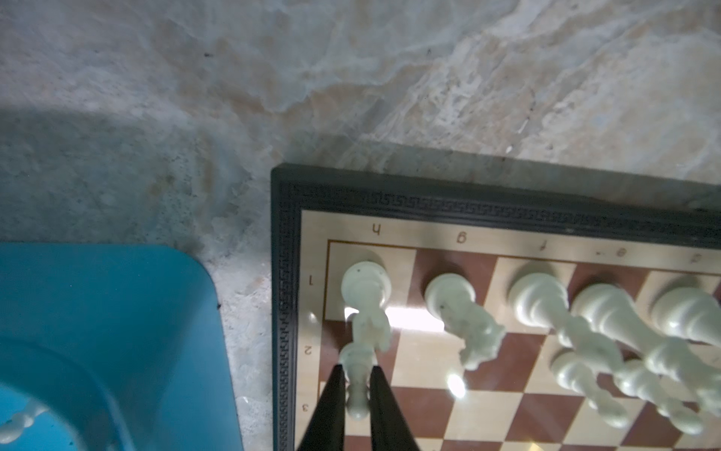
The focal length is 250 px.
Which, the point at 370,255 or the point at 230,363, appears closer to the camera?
the point at 370,255

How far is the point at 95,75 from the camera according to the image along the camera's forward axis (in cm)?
8.5

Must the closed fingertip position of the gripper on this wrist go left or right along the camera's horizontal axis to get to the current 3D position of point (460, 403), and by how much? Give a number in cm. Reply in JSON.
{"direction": "right", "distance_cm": 5.0}

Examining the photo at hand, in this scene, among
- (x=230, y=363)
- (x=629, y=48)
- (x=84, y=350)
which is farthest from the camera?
(x=230, y=363)

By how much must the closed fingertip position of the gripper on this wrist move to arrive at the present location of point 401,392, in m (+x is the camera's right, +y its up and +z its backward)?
(0.022, -0.017, -0.020)

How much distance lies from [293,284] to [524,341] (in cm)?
9.8

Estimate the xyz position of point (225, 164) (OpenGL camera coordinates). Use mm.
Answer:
(-49, 24, -96)

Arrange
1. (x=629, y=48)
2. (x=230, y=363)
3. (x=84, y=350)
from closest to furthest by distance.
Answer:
(x=84, y=350) < (x=629, y=48) < (x=230, y=363)

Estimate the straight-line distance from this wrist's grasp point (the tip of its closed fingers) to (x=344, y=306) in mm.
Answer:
24

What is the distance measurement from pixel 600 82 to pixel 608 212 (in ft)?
0.141

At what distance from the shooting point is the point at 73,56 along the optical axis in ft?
0.274

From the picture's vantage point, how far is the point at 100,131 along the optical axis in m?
0.091

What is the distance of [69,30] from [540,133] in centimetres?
16.4

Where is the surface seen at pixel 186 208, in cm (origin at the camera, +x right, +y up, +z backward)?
(-6.7, 0.9, -10.1)

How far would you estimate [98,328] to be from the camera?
6.9 centimetres

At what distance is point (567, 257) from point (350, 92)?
0.098 m

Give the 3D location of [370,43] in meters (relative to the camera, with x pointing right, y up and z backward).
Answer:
(0.005, 0.059, -0.084)

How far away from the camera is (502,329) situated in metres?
0.071

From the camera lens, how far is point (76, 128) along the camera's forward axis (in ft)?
0.297

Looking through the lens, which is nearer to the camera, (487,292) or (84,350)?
(84,350)

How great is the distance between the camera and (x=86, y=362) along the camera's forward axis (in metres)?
0.062

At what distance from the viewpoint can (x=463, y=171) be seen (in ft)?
0.324

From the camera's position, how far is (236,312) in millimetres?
118

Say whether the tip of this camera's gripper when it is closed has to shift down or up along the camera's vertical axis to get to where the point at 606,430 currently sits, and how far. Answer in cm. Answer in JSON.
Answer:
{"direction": "down", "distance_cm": 4.2}

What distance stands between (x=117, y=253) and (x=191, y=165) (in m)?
0.043

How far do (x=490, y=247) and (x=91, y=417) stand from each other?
0.122 meters
